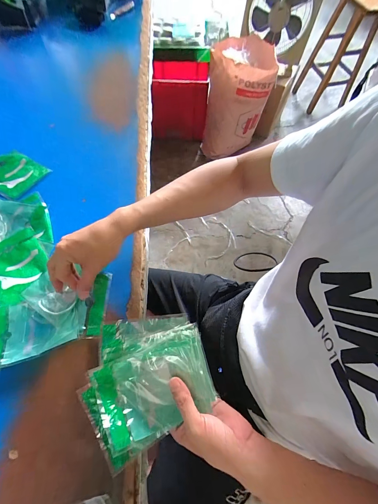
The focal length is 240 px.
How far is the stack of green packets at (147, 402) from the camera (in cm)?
32.8
